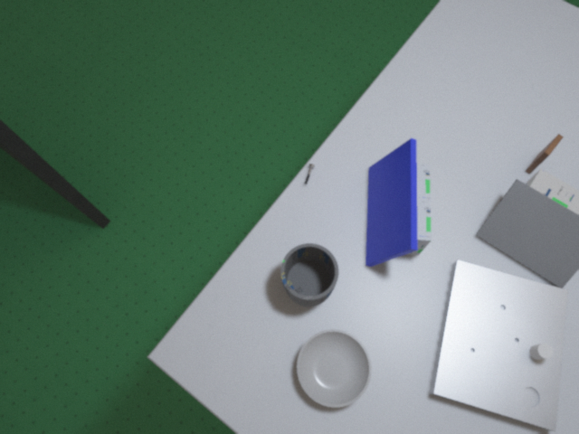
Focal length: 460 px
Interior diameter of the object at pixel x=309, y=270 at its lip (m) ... 0.06 m
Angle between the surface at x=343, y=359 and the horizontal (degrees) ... 0°
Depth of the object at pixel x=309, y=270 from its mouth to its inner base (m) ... 0.06 m
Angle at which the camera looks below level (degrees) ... 69°
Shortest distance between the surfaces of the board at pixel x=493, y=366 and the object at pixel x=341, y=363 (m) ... 0.08 m
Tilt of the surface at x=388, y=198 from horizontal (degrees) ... 65°
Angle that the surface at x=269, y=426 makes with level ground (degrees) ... 0°
